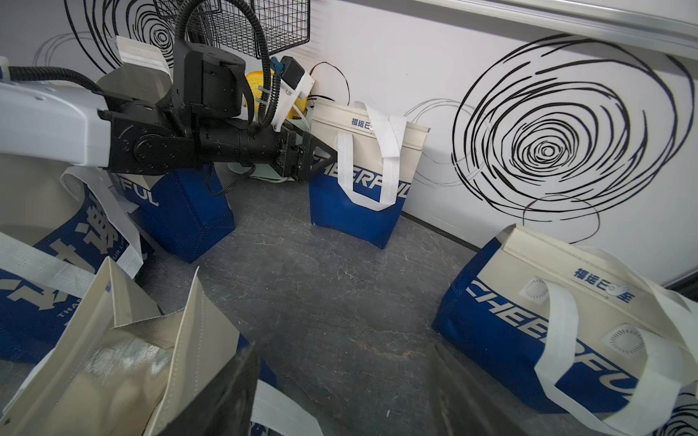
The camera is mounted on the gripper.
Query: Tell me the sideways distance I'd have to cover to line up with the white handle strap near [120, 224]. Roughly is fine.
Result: Left 32 centimetres
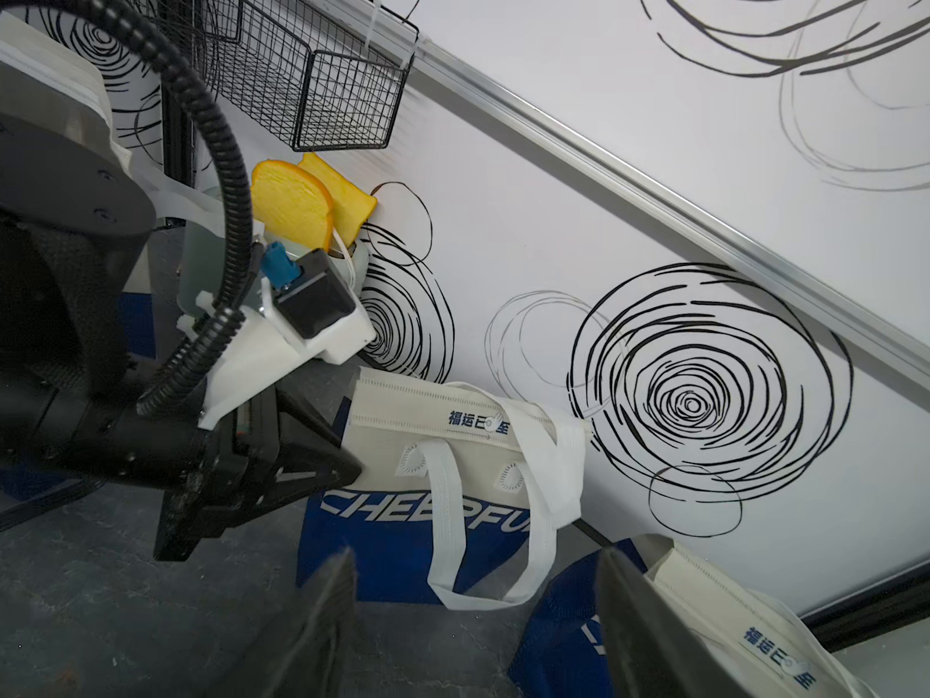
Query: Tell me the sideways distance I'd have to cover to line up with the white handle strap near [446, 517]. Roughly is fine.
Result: Left 2 centimetres
